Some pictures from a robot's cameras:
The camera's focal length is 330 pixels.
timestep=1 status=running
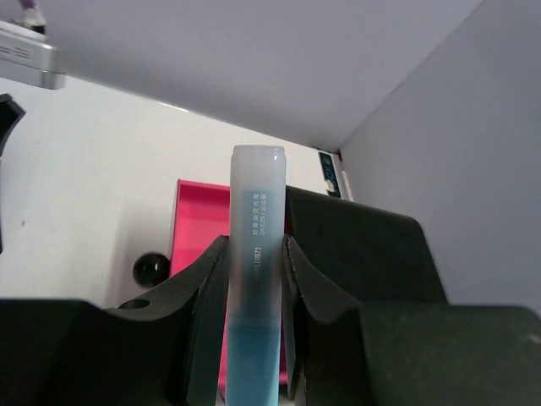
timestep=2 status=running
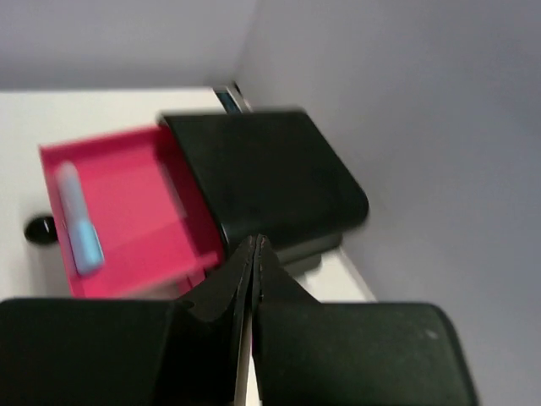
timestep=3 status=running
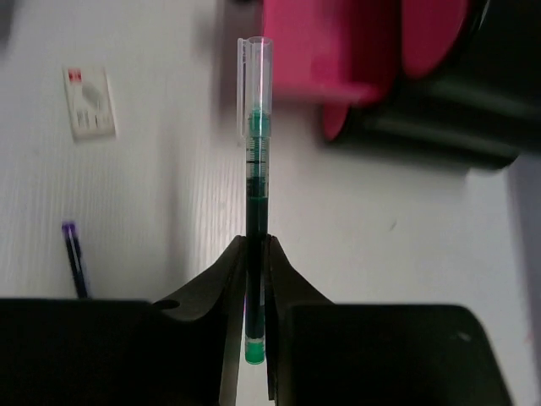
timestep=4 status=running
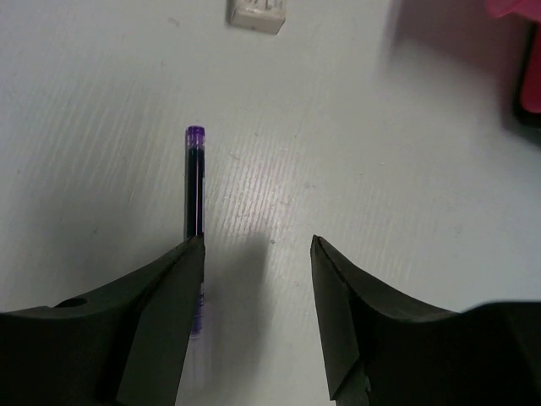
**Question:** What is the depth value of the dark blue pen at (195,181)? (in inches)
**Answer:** 7.3 inches

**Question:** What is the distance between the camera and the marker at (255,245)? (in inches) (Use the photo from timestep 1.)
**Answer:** 5.3 inches

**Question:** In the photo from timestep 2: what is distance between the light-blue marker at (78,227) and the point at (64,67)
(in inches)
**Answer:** 17.3 inches

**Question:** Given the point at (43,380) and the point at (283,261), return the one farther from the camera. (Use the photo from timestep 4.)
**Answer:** the point at (283,261)

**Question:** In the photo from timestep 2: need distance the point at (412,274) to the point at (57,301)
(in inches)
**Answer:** 20.7 inches

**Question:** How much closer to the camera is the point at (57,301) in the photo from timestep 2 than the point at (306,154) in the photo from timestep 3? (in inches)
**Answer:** 11.5 inches

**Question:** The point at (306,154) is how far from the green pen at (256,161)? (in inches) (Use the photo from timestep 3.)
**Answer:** 8.0 inches

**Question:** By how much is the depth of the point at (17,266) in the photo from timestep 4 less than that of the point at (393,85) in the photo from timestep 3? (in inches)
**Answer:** 2.6 inches

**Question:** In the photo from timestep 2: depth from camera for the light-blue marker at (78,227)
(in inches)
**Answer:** 11.3 inches

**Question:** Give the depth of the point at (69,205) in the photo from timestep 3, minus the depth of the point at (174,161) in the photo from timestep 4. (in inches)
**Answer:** 2.9 inches

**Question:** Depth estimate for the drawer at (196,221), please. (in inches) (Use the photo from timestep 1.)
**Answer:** 12.9 inches

